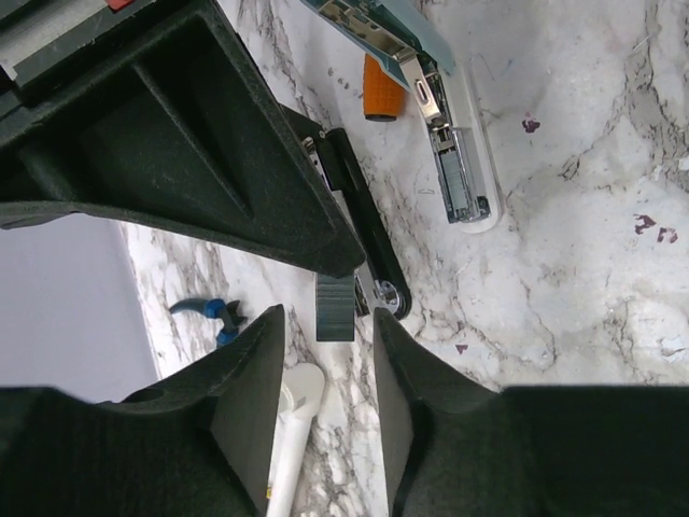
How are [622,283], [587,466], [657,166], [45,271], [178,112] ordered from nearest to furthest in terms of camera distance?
1. [587,466]
2. [178,112]
3. [657,166]
4. [622,283]
5. [45,271]

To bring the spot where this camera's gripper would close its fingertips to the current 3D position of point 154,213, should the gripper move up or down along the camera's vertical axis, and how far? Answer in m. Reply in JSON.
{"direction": "up", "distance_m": 0.033}

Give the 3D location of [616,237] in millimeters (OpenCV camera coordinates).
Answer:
(144, -14, 225)

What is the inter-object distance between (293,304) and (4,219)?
0.29 m

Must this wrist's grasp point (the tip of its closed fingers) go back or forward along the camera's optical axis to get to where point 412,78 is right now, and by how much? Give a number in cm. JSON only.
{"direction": "forward", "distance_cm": 8.2}

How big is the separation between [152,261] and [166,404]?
55.3 cm

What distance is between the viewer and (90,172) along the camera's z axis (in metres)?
0.12

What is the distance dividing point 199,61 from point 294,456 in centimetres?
39.6

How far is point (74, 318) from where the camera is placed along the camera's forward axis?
0.58 meters

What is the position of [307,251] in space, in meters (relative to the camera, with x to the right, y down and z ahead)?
(-0.012, -0.004, 0.128)

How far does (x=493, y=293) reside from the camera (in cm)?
27.6

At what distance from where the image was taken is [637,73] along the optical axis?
0.20m

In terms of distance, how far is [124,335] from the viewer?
623mm

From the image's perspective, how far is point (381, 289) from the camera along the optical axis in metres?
0.32

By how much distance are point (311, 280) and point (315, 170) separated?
260mm

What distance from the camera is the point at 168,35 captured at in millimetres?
101

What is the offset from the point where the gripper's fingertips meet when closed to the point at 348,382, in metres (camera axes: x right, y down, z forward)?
(0.007, 0.088, 0.230)

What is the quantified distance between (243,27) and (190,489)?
39.0 centimetres

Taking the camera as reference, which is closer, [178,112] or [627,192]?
[178,112]

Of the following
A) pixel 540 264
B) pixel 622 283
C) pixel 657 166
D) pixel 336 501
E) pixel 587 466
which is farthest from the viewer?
pixel 336 501

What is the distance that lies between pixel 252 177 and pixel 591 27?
0.20m

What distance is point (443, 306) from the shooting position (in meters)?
0.30

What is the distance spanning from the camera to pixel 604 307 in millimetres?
236

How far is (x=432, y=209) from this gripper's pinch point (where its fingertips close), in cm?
16.5

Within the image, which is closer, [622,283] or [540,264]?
[622,283]

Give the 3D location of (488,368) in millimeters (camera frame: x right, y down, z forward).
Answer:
(96, 72, 290)
